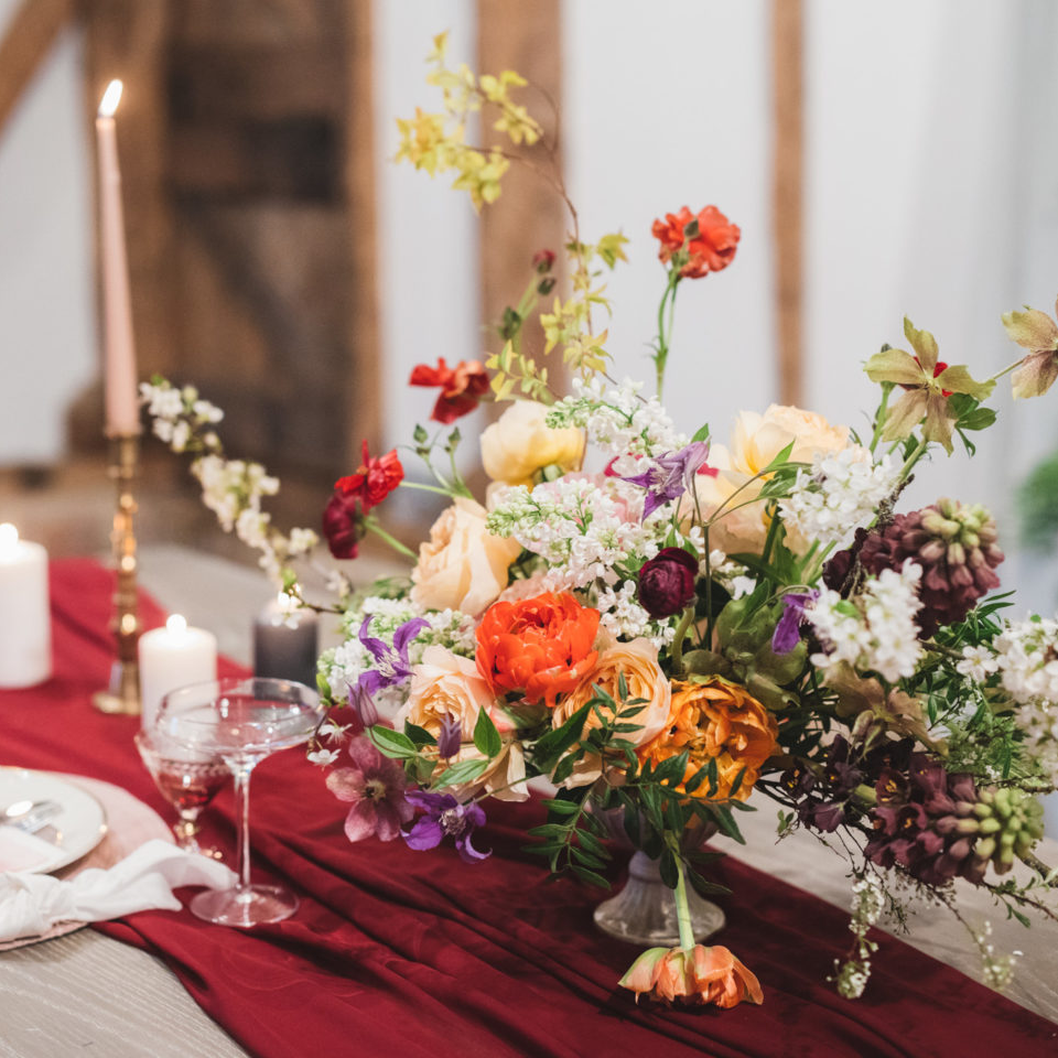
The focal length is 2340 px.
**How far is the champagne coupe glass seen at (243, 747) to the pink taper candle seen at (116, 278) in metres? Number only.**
0.44

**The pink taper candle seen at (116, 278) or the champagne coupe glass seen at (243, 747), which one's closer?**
champagne coupe glass

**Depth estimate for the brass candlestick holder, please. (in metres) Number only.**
1.79

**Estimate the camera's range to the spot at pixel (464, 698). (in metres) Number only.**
1.27

